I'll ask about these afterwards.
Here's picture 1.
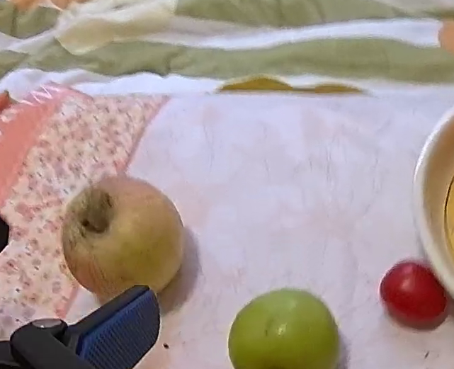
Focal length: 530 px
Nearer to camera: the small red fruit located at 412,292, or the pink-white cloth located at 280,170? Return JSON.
{"value": "small red fruit"}

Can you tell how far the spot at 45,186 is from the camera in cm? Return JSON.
{"value_cm": 40.7}

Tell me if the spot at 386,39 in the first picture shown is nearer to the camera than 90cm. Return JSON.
{"value": true}

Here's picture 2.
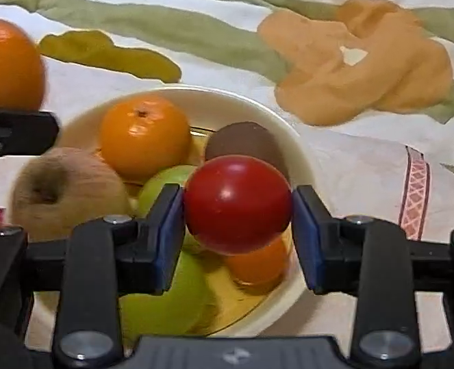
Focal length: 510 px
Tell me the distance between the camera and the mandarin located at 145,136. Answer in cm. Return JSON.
{"value_cm": 31.7}

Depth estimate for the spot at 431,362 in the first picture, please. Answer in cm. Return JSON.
{"value_cm": 24.4}

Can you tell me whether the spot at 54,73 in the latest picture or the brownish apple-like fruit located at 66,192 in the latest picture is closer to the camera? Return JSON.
{"value": "brownish apple-like fruit located at 66,192 in the latest picture"}

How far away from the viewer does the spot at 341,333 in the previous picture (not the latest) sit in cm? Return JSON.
{"value_cm": 26.9}

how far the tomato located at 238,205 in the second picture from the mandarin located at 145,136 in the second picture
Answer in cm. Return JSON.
{"value_cm": 19.3}

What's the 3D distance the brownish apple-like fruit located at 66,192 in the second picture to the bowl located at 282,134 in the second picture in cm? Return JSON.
{"value_cm": 14.3}

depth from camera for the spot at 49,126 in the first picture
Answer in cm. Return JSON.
{"value_cm": 45.2}

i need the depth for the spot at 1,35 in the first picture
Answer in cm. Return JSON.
{"value_cm": 98.6}

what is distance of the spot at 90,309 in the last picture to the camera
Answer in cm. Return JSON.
{"value_cm": 7.3}

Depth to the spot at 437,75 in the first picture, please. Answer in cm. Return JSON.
{"value_cm": 61.9}

